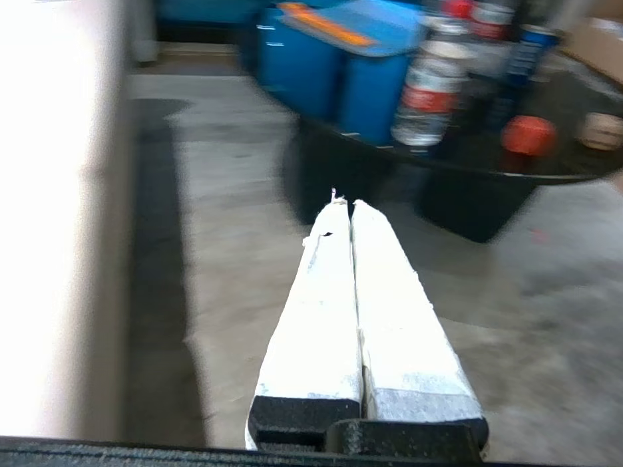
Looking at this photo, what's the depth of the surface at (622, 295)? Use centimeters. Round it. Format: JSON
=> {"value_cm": 114}
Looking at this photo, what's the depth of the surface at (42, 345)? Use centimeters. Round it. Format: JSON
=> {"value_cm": 36}
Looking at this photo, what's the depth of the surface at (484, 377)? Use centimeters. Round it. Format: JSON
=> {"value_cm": 90}
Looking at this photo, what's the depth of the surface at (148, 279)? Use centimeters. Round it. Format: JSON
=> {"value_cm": 98}
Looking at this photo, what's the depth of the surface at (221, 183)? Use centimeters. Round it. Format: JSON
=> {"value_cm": 128}
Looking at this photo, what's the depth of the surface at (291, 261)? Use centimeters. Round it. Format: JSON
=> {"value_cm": 108}
